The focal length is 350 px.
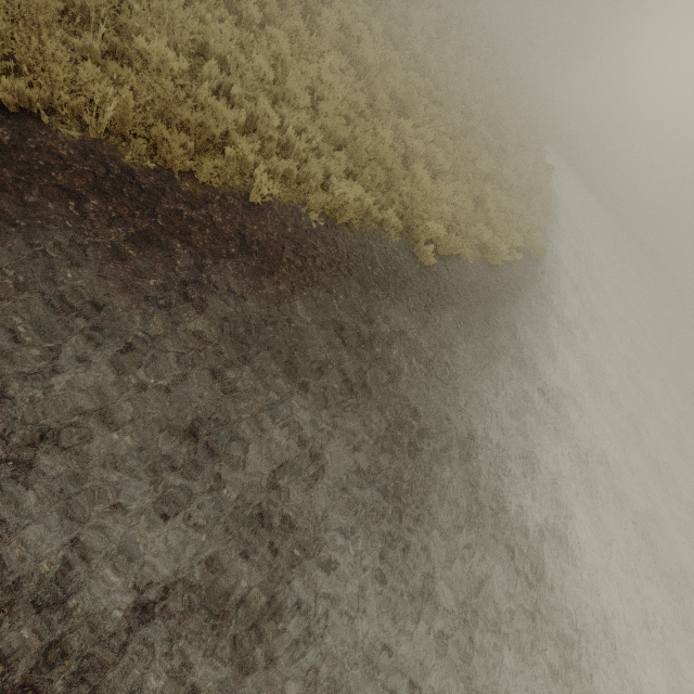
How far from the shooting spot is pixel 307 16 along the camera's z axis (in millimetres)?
8797

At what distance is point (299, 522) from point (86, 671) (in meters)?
2.06

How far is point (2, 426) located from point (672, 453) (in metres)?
23.8

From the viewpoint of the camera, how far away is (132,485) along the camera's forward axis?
3221mm

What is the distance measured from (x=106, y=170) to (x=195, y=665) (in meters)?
5.26

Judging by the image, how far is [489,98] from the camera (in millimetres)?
19062

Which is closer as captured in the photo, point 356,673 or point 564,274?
point 356,673

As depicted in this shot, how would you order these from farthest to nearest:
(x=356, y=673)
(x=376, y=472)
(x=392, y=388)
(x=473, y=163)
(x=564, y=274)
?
(x=564, y=274) → (x=473, y=163) → (x=392, y=388) → (x=376, y=472) → (x=356, y=673)

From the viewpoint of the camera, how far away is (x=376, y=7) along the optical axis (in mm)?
12664

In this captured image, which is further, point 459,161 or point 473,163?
point 473,163

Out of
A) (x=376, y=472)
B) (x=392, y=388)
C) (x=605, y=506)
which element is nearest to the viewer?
(x=376, y=472)

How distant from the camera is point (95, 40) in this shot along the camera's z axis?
181 inches

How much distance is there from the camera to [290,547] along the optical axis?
12.7 feet

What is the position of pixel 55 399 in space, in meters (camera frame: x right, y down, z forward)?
(-2.61, 0.47, 3.11)

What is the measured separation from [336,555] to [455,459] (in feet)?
9.81

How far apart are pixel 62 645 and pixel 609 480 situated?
42.7 ft

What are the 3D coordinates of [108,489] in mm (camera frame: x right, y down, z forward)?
(-2129, 1275, 3104)

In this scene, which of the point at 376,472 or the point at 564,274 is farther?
the point at 564,274

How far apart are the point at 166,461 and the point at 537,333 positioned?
11.3m

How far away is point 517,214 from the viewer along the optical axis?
45.2ft

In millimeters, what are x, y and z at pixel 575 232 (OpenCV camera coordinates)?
(15284, -7660, 23234)

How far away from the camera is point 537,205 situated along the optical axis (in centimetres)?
1592
